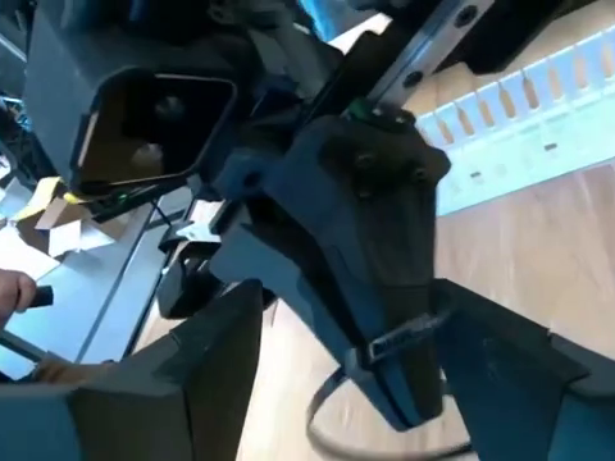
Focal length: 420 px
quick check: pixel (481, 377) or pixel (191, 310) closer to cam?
Pixel (481, 377)
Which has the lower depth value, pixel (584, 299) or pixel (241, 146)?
Pixel (241, 146)
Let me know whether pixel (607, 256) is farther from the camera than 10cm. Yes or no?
Yes
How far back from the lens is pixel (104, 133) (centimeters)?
11.1cm
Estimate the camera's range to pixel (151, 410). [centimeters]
4.6cm
